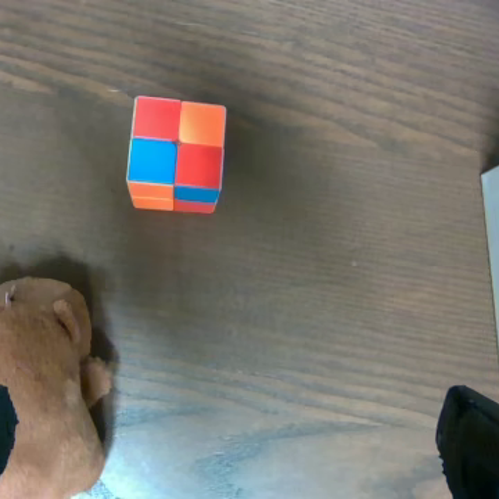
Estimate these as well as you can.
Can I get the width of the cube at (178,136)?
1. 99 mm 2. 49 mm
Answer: 2
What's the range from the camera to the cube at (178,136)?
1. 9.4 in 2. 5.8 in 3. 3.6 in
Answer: 1
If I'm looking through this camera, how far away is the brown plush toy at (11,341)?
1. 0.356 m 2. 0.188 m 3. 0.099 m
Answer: 2
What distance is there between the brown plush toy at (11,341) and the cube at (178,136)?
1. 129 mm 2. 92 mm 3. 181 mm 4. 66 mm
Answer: 1
